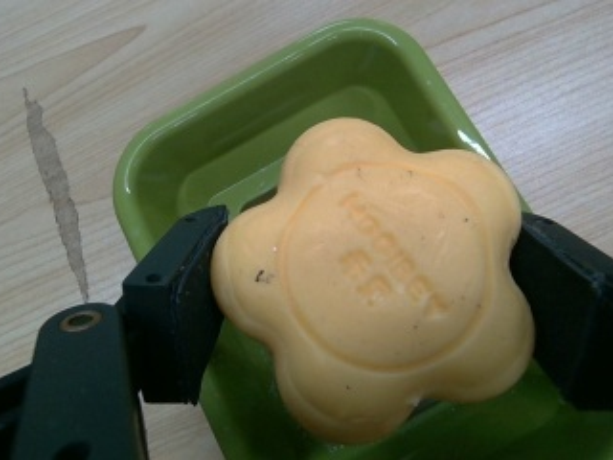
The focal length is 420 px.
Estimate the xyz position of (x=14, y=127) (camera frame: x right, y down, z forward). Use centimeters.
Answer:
(-11.4, -4.0, 16.4)

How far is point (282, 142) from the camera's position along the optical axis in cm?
13.4

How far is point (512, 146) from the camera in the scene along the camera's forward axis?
0.436 feet

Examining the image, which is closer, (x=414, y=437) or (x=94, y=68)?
(x=414, y=437)

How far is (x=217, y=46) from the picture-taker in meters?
0.15

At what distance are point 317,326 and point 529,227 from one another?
0.05 meters

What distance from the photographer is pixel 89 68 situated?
0.16 metres

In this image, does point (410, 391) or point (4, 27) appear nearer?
point (410, 391)

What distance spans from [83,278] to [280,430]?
0.289 feet

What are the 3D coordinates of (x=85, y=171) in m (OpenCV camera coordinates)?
(-0.082, -0.022, 0.156)

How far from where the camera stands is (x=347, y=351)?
66 millimetres

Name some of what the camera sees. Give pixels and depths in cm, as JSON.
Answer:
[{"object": "orange flower-shaped soap", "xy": [374, 288], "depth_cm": 6.6}]

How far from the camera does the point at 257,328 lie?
72mm

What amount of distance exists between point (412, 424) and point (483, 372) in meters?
0.06

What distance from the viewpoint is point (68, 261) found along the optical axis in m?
0.15

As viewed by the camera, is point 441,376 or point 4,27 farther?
point 4,27

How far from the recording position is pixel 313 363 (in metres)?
0.07

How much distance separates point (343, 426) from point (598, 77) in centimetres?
13.9
